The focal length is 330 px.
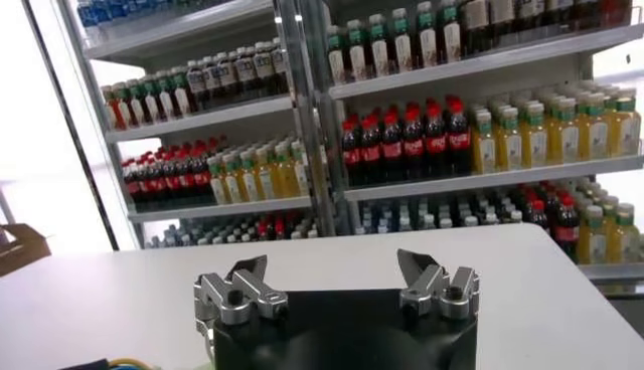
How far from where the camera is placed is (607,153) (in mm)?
963

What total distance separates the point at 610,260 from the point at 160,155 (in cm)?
170.4

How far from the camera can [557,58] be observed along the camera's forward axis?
48.10 inches

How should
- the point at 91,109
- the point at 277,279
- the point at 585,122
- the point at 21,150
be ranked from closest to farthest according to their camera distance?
the point at 277,279 → the point at 585,122 → the point at 91,109 → the point at 21,150

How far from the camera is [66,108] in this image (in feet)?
4.219

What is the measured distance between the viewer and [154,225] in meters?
2.300

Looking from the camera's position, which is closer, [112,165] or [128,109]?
[128,109]

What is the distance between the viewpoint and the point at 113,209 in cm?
235.0

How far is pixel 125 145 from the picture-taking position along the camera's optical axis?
2.172m

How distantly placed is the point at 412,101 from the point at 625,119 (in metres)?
0.675

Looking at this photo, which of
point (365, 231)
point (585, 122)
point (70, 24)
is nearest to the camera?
point (585, 122)

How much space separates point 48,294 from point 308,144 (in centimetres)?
73.1

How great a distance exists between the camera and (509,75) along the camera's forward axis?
1273 millimetres

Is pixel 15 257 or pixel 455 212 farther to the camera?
pixel 15 257

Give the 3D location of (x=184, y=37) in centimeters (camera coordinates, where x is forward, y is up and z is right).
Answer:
(132.6, 60.6, -56.5)

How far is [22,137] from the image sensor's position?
7.740ft

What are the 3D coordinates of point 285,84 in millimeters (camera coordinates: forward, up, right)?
(1194, 373, -145)

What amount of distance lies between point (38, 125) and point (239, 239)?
1.985m

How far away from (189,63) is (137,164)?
50.8cm

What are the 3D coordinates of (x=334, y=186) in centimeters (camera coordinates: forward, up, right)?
(114.4, 0.8, 3.0)

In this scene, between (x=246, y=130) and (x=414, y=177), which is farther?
(x=246, y=130)

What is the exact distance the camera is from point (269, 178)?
1.251m

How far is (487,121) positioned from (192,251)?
90.9 cm
